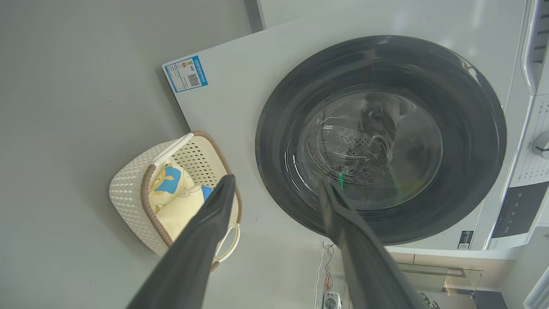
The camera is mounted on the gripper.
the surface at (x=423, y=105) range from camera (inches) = 15.6
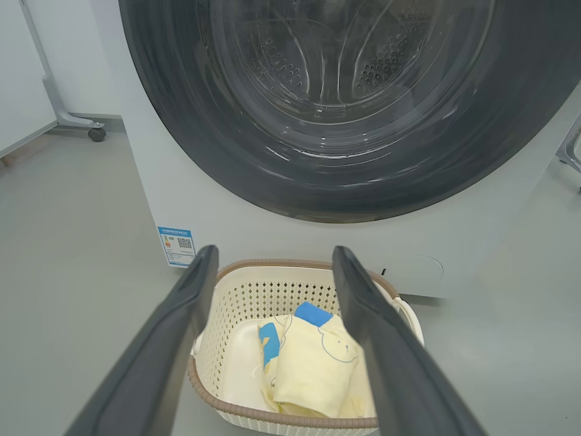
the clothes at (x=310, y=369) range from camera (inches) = 15.2
